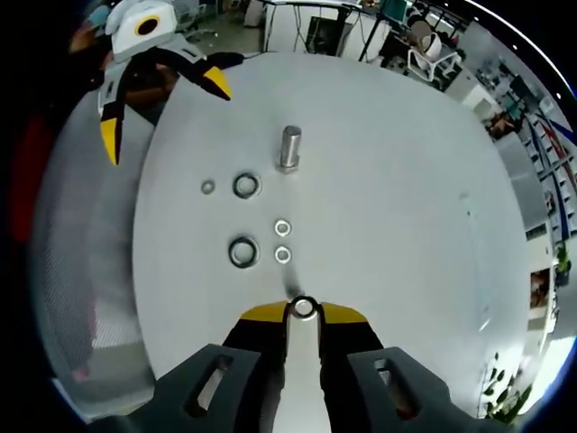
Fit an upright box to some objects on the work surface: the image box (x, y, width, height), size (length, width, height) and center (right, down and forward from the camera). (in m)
1. silver metal bolt: [278, 125, 24, 49], [0.025, 0.021, 0.065], [0.002, -0.072, 0.212] m

